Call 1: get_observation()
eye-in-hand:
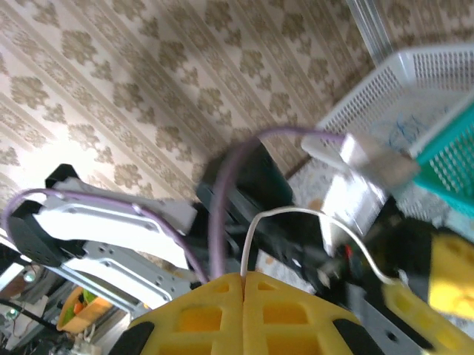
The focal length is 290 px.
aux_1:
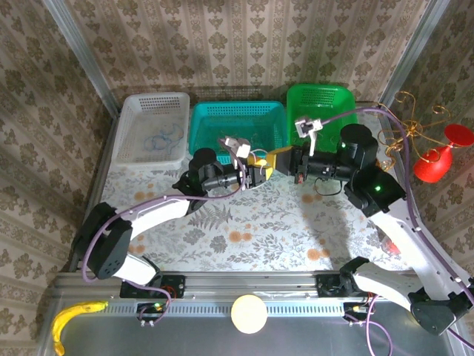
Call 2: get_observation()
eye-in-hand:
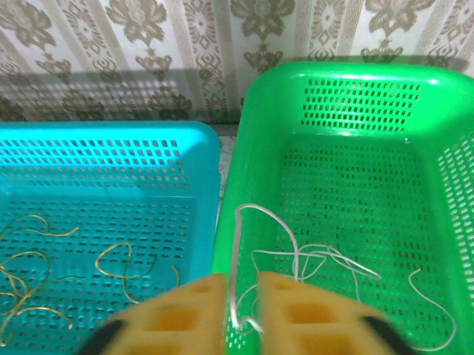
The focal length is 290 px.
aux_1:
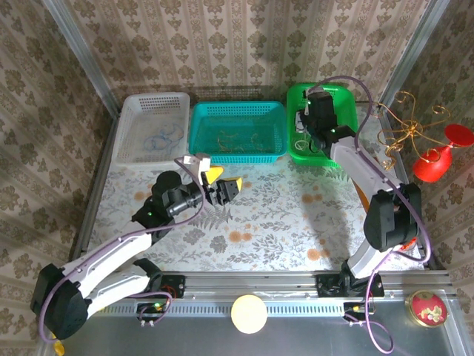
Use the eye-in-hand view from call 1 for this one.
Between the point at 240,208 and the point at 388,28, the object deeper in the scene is the point at 388,28.
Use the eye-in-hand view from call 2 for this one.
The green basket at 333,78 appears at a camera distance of 343 millimetres.
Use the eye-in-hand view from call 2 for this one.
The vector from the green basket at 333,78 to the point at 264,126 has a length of 102 millimetres.
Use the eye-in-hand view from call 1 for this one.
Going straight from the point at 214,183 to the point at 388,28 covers 782 millimetres.
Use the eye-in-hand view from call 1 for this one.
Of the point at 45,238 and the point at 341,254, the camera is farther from the point at 45,238.
